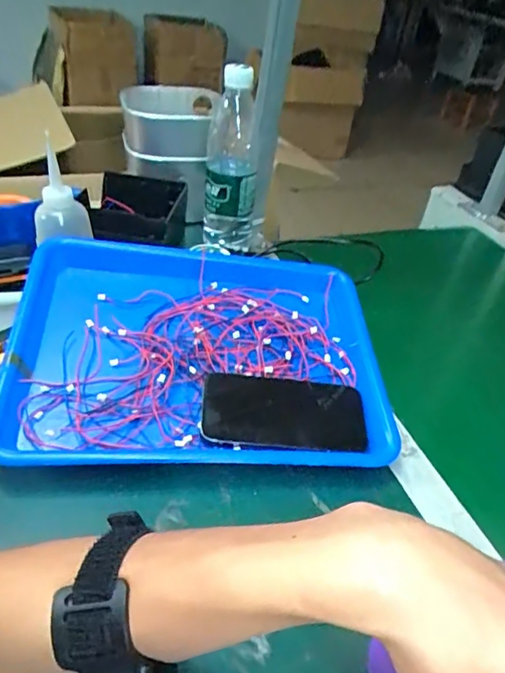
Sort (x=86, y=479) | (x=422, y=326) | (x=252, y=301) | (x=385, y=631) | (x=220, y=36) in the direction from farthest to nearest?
(x=220, y=36) → (x=422, y=326) → (x=252, y=301) → (x=86, y=479) → (x=385, y=631)

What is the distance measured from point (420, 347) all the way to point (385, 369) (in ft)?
0.281

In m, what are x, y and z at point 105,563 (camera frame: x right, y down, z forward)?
(-0.066, 0.103, 0.237)

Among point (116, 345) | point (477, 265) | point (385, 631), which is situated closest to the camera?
point (385, 631)

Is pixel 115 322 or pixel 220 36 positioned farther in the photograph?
pixel 220 36

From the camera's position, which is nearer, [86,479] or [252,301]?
[86,479]

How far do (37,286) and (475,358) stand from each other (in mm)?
787

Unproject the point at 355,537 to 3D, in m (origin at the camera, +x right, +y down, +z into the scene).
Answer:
(0.039, 0.077, 0.201)

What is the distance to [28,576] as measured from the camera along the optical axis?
0.246m

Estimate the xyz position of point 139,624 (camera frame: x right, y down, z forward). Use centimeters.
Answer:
(-4.8, 12.3, 22.4)

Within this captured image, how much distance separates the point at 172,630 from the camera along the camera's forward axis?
8.82 inches

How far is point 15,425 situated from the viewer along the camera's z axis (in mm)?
414

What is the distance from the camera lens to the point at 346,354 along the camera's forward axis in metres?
0.523

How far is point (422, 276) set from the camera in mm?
963

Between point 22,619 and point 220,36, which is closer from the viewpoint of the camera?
point 22,619

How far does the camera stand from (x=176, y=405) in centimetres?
45.9

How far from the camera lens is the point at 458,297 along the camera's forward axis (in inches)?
38.03

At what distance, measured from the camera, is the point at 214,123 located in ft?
2.076

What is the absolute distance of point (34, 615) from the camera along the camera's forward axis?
0.779ft

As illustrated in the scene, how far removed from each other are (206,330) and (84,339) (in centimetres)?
11.6

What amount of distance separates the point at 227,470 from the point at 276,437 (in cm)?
5.0

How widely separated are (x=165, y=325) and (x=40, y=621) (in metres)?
0.312

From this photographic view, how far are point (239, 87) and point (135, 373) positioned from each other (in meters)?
0.328
